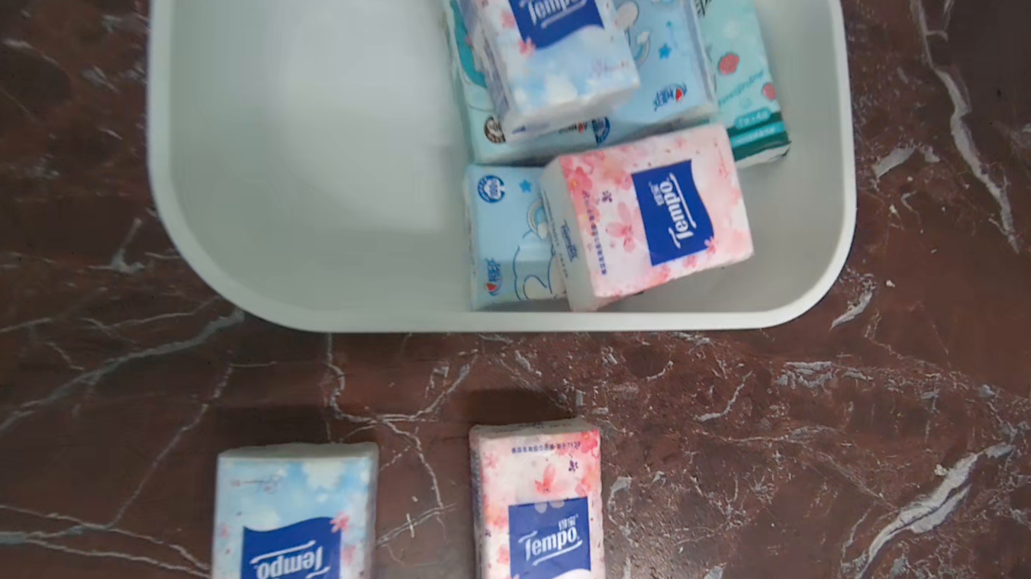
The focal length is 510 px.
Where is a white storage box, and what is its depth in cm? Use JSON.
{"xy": [308, 155], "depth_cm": 21.5}
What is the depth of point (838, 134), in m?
0.207
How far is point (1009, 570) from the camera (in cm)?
29.2
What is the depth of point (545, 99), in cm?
18.2
